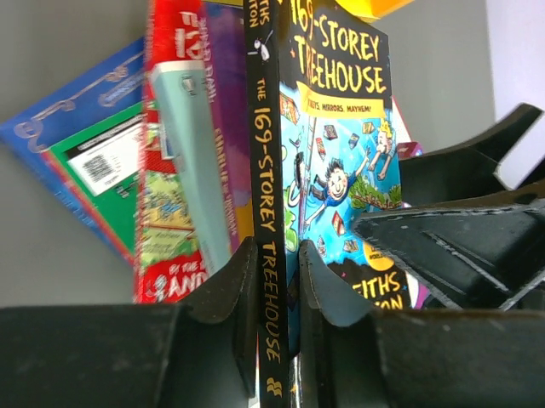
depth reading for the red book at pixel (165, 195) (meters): 0.191
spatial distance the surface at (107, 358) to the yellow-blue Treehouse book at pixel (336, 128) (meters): 0.169
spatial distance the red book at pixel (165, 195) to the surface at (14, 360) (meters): 0.166
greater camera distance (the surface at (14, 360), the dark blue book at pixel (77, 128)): dark blue book at pixel (77, 128)
